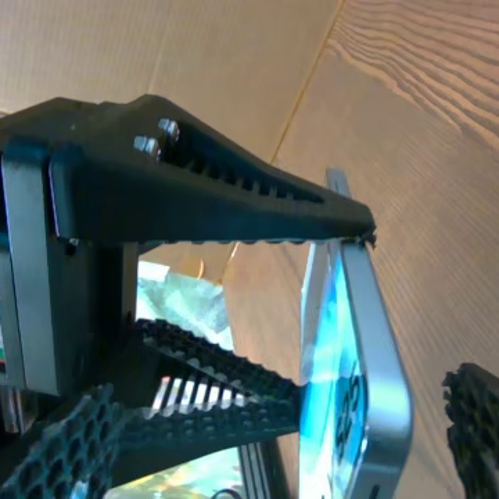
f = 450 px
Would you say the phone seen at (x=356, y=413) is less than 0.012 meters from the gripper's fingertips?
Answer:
no
